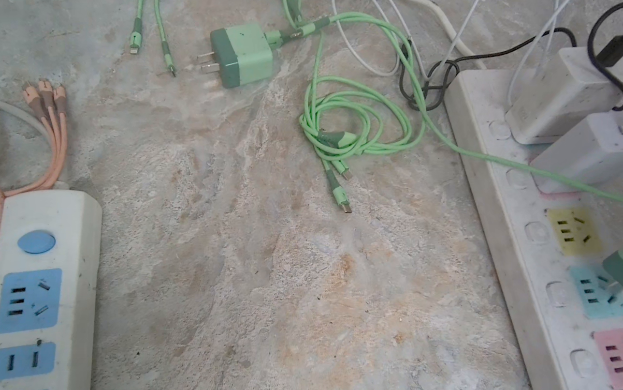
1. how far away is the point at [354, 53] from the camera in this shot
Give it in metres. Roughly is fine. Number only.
0.34
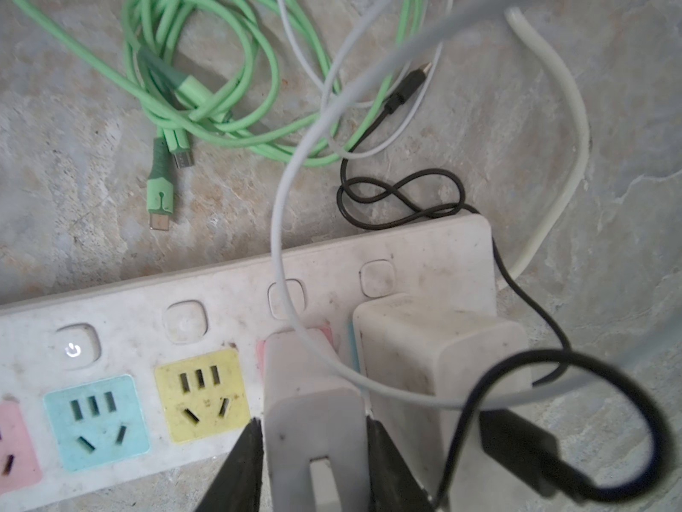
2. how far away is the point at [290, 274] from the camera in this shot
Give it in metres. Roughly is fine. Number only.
0.12
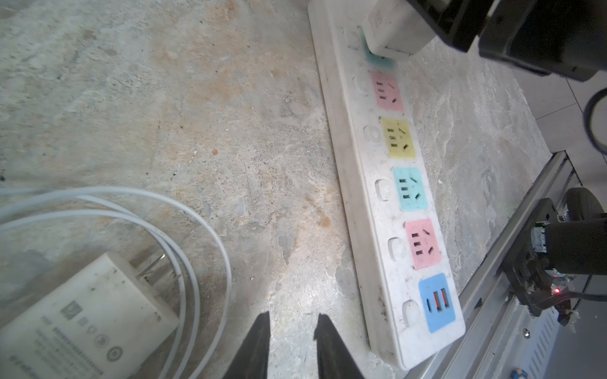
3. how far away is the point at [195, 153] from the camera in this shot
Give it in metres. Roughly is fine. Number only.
0.14
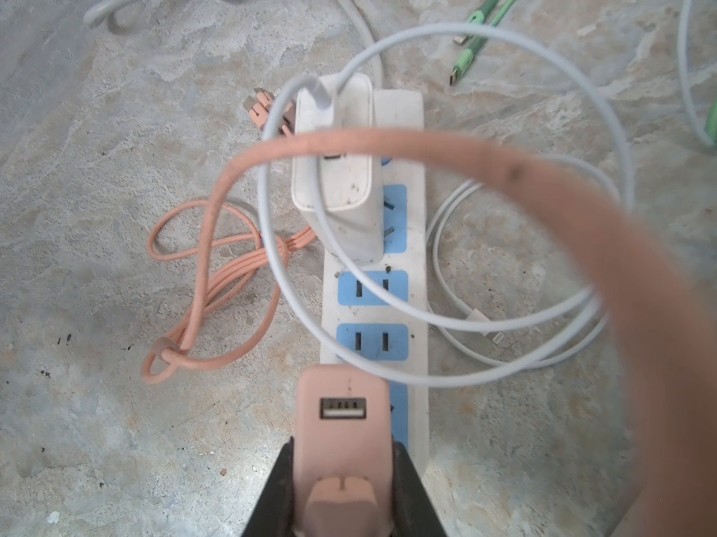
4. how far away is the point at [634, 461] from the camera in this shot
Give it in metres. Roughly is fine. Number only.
0.14
